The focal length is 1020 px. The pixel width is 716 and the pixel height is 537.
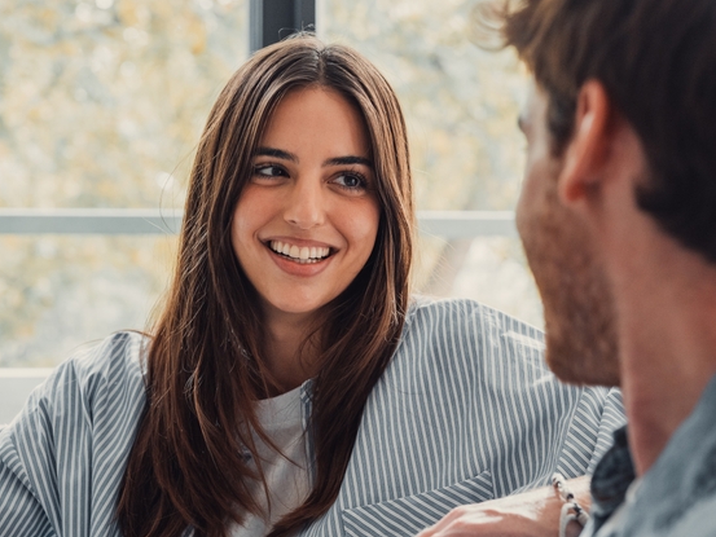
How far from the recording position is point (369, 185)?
4.58 ft

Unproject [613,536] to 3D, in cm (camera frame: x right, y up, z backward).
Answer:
(15, -16, -59)

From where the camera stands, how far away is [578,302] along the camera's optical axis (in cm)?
68

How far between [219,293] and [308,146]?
0.23 m

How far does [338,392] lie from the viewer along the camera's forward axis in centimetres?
132

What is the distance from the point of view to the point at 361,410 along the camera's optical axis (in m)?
1.32

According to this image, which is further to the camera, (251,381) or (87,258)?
(87,258)

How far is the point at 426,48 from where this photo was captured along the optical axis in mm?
3073

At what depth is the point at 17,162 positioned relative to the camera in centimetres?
292

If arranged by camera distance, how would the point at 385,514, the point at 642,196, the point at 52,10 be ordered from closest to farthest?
the point at 642,196, the point at 385,514, the point at 52,10

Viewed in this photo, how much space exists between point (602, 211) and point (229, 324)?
2.69ft

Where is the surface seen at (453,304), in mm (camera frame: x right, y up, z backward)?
(131, -49, -1389)

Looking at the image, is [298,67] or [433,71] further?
[433,71]

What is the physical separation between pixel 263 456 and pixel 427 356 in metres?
0.25

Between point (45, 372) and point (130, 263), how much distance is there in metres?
0.51

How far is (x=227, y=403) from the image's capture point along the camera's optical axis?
134 cm

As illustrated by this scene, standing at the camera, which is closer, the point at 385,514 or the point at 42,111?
the point at 385,514

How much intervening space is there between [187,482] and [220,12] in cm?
187

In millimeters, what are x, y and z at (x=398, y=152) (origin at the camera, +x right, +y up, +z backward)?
(56, 162, -1421)

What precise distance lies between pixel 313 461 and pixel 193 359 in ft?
0.70

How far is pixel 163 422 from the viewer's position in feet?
4.35

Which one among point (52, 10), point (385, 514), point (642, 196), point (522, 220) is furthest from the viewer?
point (52, 10)

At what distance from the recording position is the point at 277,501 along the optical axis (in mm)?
1289
